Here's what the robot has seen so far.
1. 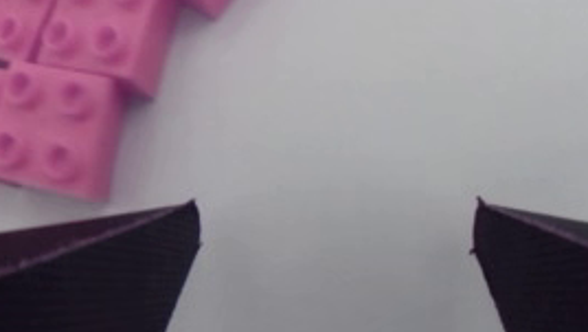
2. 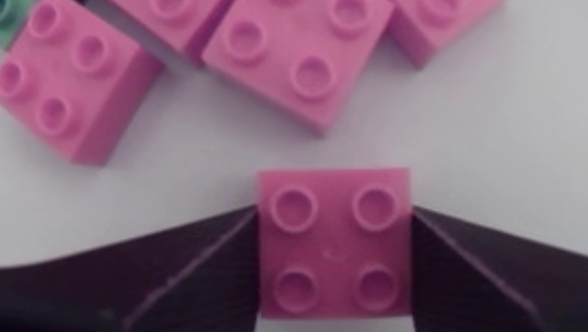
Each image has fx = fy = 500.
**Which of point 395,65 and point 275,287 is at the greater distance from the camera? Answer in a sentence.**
Checking point 395,65 against point 275,287, the farther from the camera turns out to be point 395,65.

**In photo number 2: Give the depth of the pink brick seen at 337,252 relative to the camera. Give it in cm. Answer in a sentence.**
Measured from the camera, the pink brick seen at 337,252 is 9.3 centimetres away.

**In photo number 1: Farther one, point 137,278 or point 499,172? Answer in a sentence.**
Of point 137,278 and point 499,172, the more remote from the camera is point 499,172.

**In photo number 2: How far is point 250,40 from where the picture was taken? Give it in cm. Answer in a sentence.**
The camera sees point 250,40 at a depth of 10.1 centimetres.

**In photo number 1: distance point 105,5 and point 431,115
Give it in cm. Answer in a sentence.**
Measured in 3D, the distance from point 105,5 to point 431,115 is 9.3 centimetres.

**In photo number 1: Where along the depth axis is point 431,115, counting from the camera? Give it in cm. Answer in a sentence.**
Point 431,115 lies at roughly 12.8 centimetres from the camera.

